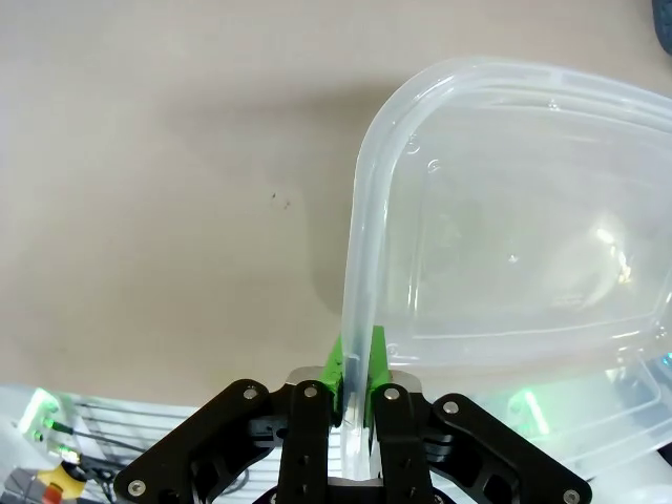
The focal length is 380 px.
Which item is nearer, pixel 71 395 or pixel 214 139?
pixel 214 139

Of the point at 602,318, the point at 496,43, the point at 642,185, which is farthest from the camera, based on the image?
the point at 602,318

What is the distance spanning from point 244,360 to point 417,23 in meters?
0.22

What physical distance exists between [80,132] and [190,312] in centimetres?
12.8

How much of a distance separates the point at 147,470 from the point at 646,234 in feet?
1.01

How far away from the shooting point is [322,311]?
22.7cm

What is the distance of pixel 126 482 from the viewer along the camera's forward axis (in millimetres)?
70

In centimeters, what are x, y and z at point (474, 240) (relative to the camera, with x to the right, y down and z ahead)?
(7.8, -0.9, 20.5)

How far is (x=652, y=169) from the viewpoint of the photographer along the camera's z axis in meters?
0.19

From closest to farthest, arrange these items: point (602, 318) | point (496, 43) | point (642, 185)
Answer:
point (496, 43), point (642, 185), point (602, 318)

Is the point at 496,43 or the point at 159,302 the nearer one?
the point at 496,43

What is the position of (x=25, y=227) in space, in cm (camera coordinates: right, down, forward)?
(-20.5, -2.0, 19.2)

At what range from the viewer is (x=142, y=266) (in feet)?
0.68

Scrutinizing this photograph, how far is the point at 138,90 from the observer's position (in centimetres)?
16.6

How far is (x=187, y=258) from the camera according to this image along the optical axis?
0.682 ft

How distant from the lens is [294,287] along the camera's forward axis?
0.22 m

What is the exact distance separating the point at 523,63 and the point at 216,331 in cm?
23.8

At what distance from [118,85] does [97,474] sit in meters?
0.64

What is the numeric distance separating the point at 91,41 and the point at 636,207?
34.9cm

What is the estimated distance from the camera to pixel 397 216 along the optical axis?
0.20 m

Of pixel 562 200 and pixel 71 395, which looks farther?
pixel 71 395

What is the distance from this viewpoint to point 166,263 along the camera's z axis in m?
0.21

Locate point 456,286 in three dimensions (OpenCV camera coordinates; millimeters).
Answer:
(71, 17, 216)
